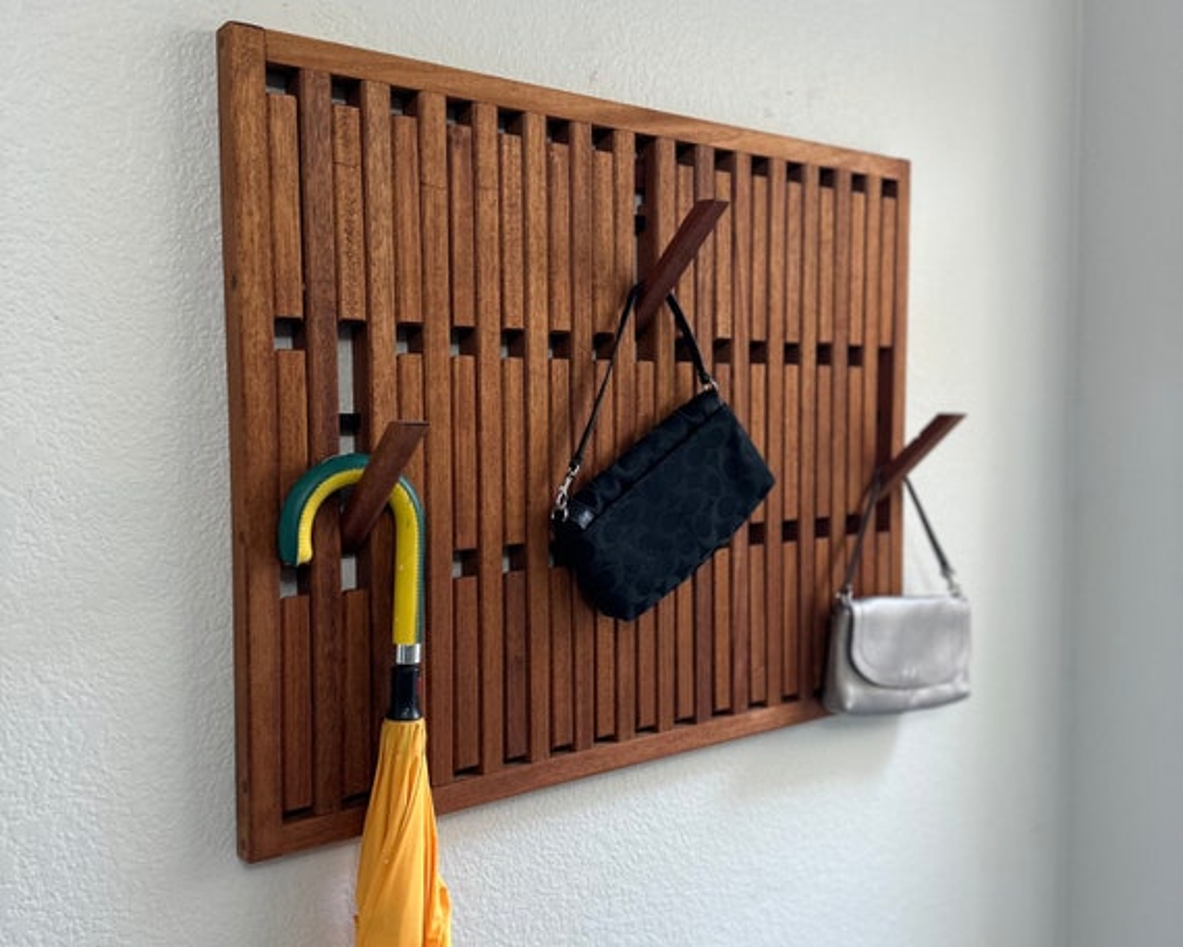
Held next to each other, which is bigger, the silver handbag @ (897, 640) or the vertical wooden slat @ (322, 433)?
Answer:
I'd go with the vertical wooden slat.
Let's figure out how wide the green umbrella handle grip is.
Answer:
Probably around 0.4 feet.
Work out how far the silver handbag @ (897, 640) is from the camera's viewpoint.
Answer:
5.3 feet, roughly.
